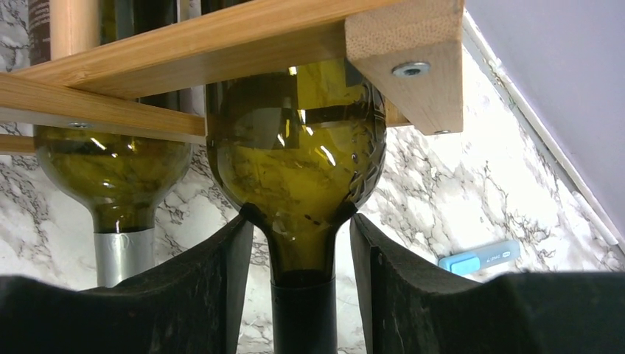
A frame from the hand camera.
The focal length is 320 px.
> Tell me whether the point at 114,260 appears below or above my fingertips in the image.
below
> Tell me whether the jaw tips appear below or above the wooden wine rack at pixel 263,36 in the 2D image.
below
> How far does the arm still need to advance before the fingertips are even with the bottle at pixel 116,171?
0.022 metres
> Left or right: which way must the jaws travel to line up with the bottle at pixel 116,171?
left
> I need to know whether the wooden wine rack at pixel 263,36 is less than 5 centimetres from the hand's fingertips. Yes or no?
no
